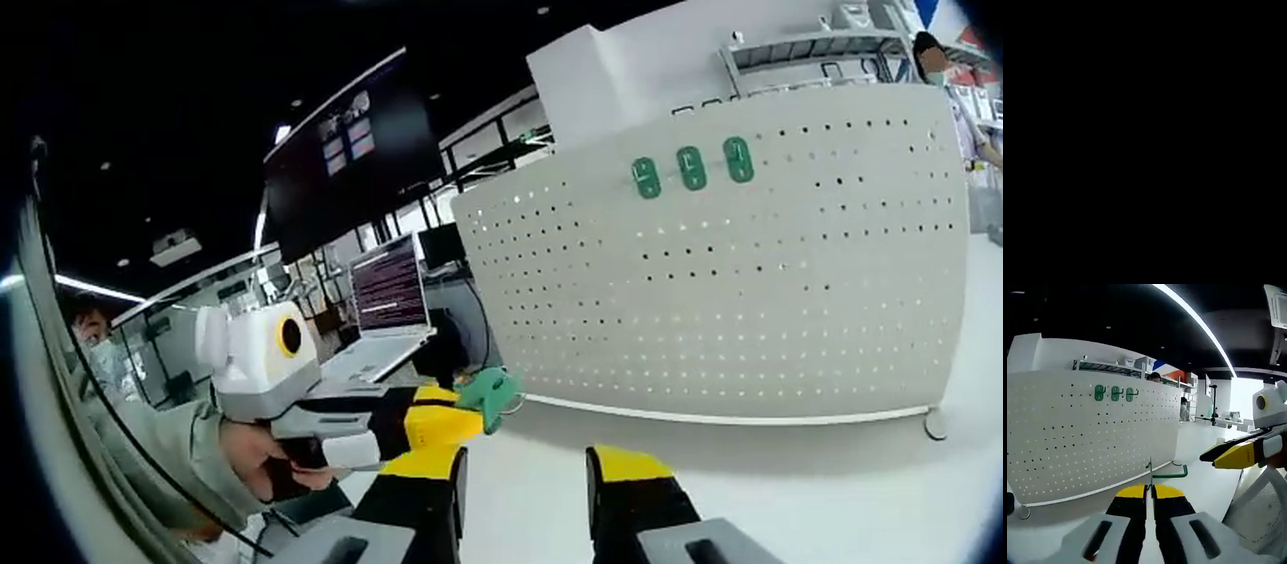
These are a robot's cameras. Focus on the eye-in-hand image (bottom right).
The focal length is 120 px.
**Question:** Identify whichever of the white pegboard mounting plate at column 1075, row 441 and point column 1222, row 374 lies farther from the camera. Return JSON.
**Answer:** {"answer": "point column 1222, row 374"}

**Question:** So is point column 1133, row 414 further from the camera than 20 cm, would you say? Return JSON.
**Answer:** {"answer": true}

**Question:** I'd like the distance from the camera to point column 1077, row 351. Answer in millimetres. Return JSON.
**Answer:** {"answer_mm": 2110}

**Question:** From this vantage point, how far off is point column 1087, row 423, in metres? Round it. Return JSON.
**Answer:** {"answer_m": 0.30}

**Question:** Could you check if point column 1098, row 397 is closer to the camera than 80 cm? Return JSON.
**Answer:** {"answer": true}

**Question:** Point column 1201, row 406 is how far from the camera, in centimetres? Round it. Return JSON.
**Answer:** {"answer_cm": 504}

